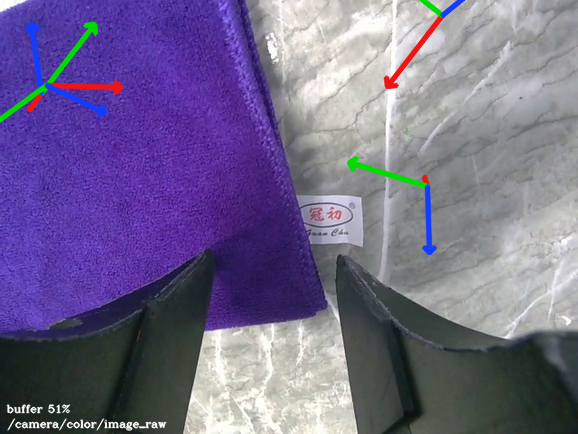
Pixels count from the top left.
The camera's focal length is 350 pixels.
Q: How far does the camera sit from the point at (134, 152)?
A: 13.9 cm
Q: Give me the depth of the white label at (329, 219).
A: 15.4 cm
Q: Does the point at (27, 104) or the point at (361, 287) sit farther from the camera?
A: the point at (27, 104)
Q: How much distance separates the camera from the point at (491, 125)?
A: 13.0 cm
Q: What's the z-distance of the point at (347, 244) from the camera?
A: 15.7 cm
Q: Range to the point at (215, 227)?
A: 14.8 cm
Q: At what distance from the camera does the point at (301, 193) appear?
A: 15.1 cm
